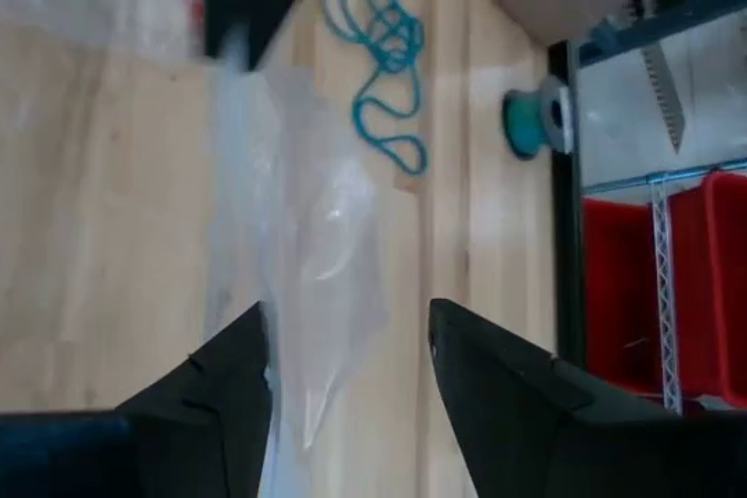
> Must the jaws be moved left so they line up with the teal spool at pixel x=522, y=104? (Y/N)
N
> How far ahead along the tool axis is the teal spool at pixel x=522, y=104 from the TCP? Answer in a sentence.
The teal spool at pixel x=522, y=104 lies ahead of the gripper tips, along the gripper axis, by 31.2 centimetres.
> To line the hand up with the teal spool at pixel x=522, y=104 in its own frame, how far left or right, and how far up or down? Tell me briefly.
Go 17.1 centimetres right and 3.5 centimetres up.
